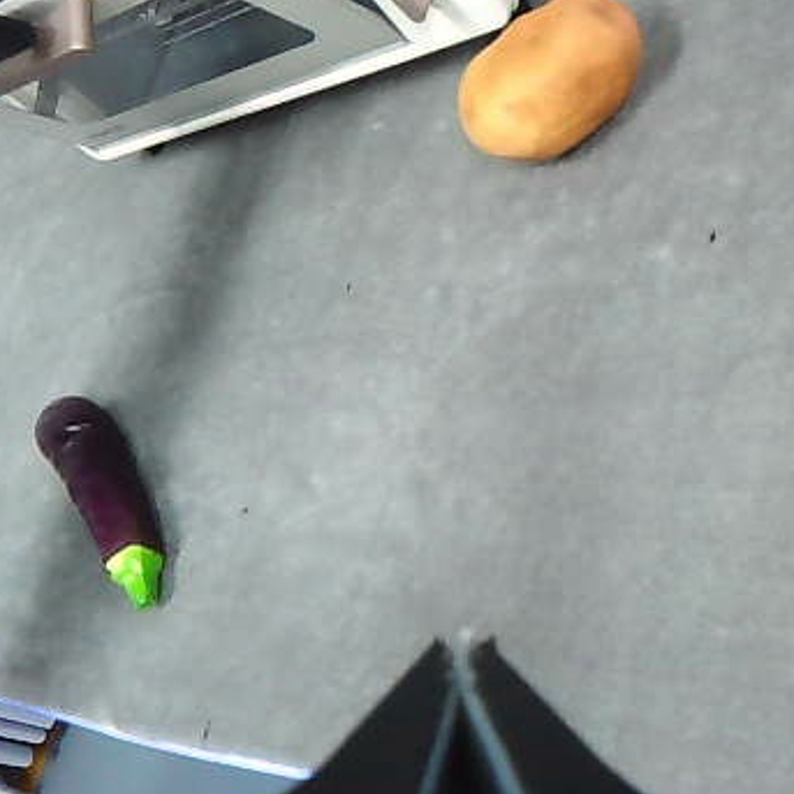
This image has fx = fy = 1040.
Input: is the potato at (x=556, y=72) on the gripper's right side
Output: yes
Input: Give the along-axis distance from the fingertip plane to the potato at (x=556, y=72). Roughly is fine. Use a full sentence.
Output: The potato at (x=556, y=72) lies ahead of the gripper tips, along the gripper axis, by 0.39 meters.
